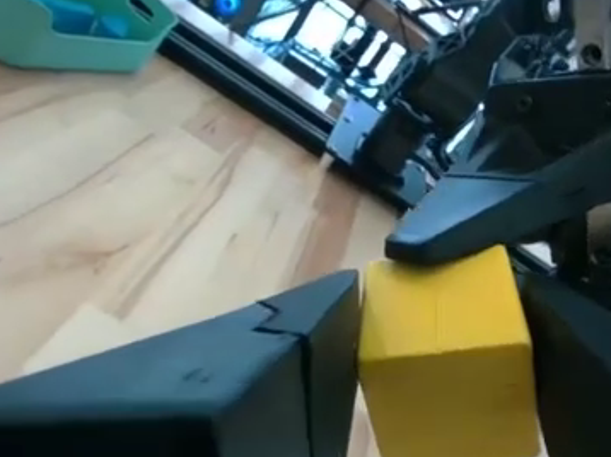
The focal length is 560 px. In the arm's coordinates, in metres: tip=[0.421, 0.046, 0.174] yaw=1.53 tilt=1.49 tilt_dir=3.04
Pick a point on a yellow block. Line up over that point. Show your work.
Yellow block: pixel (448, 352)
Where the gripper would land: (437, 301)
Gap right in the image ≈ -0.002 m
Gap up in the image ≈ -0.020 m
Image right, in the arm's axes = (cos(yaw), sin(yaw)) = (cos(1.53), sin(1.53)) = (0.041, 0.999)
Image up, in the arm's axes = (-sin(yaw), cos(yaw)) = (-0.999, 0.041)
Move = gap right * image right + gap up * image up = -0.002 * (0.041, 0.999) + (-0.020) * (-0.999, 0.041) = (0.020, -0.003) m
Target = tip + move = (0.421, 0.046) + (0.020, -0.003) = (0.441, 0.043) m
Length of the move = sqrt(0.020^2 + (-0.003)^2) = 0.02022 m
Already lined up (within 0.02 m)? 0.02022 >= 0.02, so no
